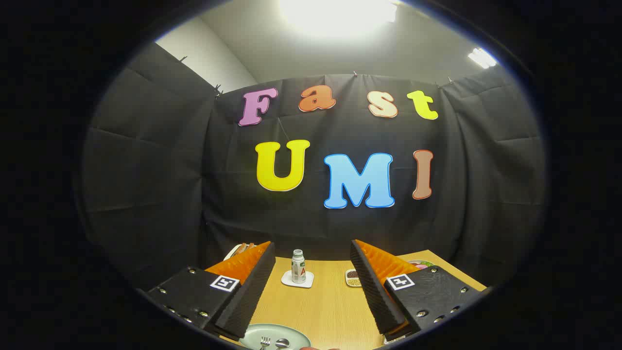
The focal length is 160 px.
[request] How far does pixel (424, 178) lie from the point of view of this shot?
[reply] 76.6 centimeters.
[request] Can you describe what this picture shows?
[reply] A two-fingered gripper reaches over a wooden table with a few items on it, in front of a black curtain decorated with colourful letters spelling "Fast UMI".
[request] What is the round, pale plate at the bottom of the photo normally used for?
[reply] Serving or holding food
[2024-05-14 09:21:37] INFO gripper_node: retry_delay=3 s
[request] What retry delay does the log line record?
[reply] The recorded retry delay is 3 s.
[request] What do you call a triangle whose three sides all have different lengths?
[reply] A scalene triangle
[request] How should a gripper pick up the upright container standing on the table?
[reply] Grip its sides gently and keep it upright
